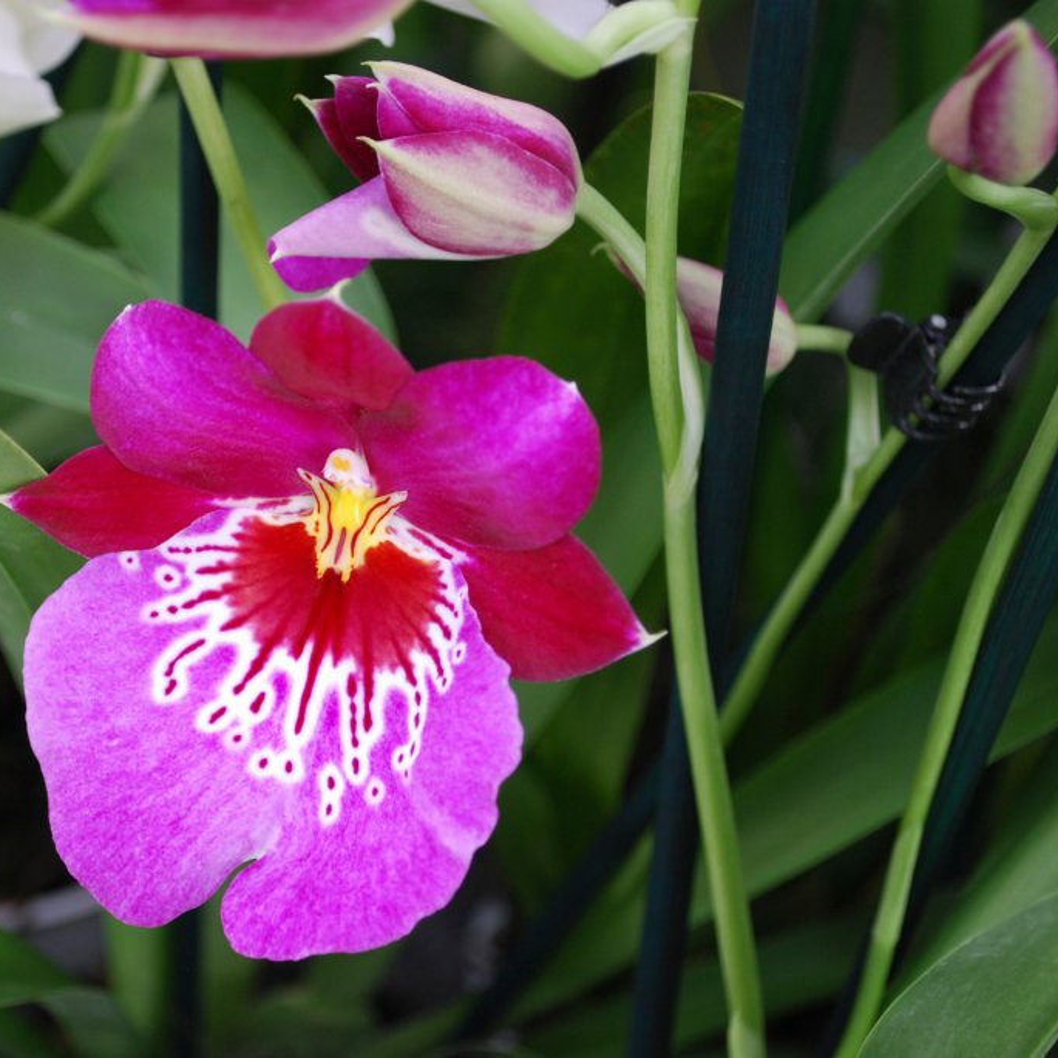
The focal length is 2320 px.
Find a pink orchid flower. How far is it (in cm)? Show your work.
Position in the image: (305, 617)
Edges: (162, 921), (400, 356)
Size in the image = √((400 - 162)² + (921 - 356)²) = 613 px
Actual size ≈ 7.5 cm
Distance = focal length × actual size / size in the image = 2320 × 7.5 / 613 = 28.4 cm
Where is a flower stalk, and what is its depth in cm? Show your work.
Position in the image: (684, 545)
Edges: (684, 0), (740, 1052)
Size in the image = √((740 - 684)² + (1052 - 0)²) = 1053 px
Actual size ≈ 12.7 cm
Distance = focal length × actual size / size in the image = 2320 × 12.7 / 1053 = 28.0 cm
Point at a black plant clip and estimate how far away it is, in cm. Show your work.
Position in the image: (916, 377)
Edges: (870, 322), (964, 431)
Size in the image = √((964 - 870)² + (431 - 322)²) = 144 px
Actual size ≈ 1.8 cm
Distance = focal length × actual size / size in the image = 2320 × 1.8 / 144 = 29.0 cm
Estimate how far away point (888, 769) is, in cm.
35.9
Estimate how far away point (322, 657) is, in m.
0.288
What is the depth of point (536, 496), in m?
0.270
